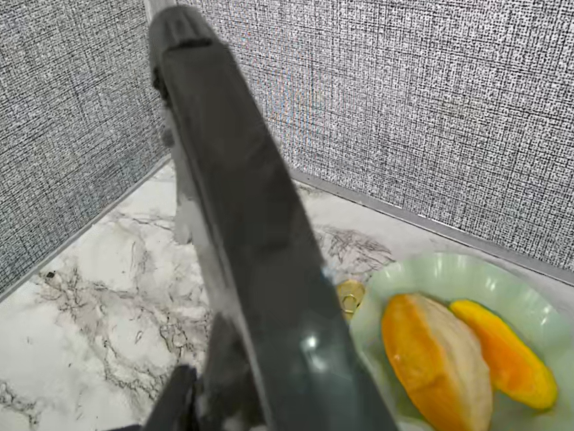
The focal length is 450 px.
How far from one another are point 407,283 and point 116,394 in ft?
1.190

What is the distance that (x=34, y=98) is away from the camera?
0.634 meters

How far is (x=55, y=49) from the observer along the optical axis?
631mm

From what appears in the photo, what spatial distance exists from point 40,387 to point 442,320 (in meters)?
0.469

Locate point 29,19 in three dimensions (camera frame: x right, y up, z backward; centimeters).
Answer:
(-36.1, 25.6, -58.3)

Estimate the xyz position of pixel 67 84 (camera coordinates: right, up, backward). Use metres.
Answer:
(-0.344, 0.192, -0.668)

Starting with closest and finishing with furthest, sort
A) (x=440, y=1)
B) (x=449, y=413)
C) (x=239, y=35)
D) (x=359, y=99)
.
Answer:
(x=449, y=413) → (x=440, y=1) → (x=359, y=99) → (x=239, y=35)

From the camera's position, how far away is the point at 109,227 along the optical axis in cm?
72.8

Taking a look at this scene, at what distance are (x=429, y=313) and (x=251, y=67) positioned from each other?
470 mm

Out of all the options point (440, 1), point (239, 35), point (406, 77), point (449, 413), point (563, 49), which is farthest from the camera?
point (239, 35)

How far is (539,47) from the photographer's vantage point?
497 millimetres

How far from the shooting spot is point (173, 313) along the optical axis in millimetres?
616

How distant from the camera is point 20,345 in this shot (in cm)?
59.6

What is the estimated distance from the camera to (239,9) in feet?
2.261

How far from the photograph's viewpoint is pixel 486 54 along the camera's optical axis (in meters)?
0.533

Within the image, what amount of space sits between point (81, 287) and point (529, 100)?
0.640 meters

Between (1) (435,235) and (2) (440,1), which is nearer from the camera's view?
(2) (440,1)

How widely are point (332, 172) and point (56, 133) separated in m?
0.457

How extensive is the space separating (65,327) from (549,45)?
0.678m

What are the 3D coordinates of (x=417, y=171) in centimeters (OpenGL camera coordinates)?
(19.7, 6.6, -68.7)

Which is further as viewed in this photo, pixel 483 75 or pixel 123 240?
pixel 123 240

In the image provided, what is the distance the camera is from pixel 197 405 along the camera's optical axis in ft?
0.288

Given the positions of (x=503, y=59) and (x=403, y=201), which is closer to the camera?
(x=503, y=59)
